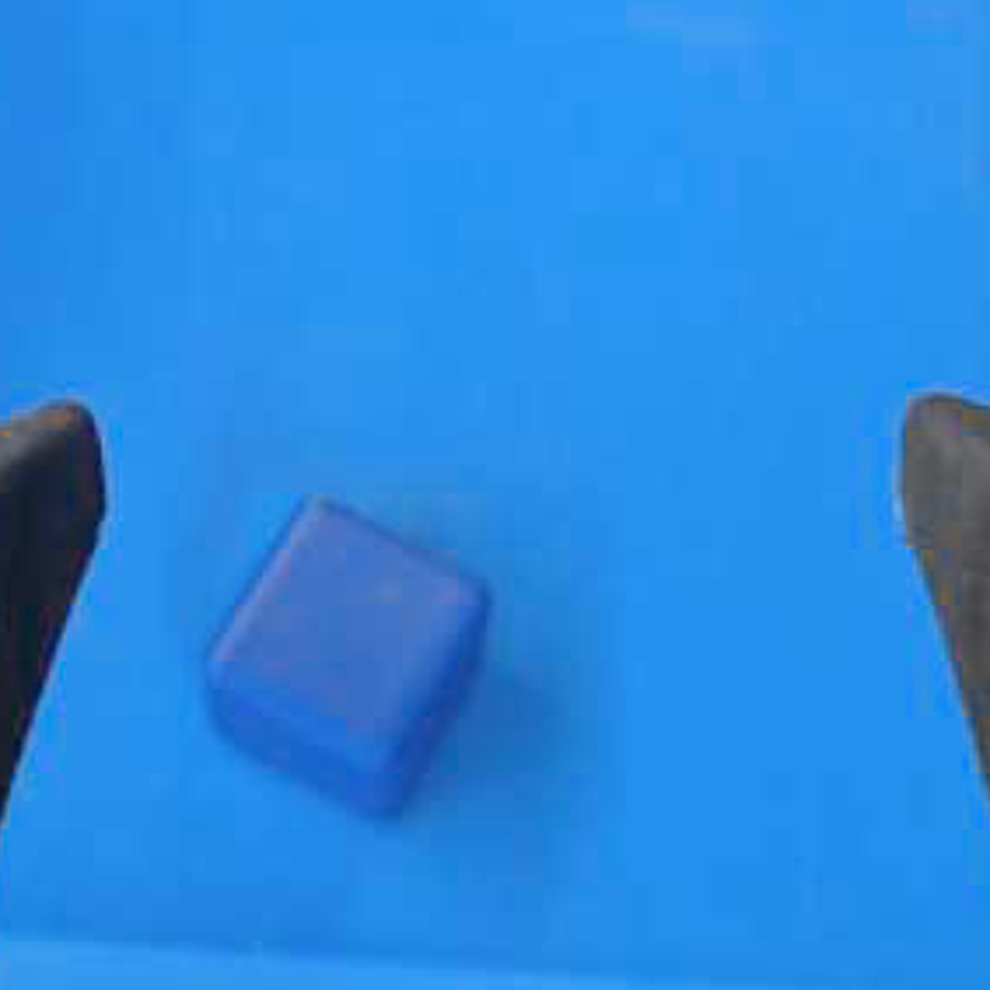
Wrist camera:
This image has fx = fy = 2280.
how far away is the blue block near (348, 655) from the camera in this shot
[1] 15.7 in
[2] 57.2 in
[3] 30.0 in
1
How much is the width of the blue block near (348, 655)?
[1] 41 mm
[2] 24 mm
1
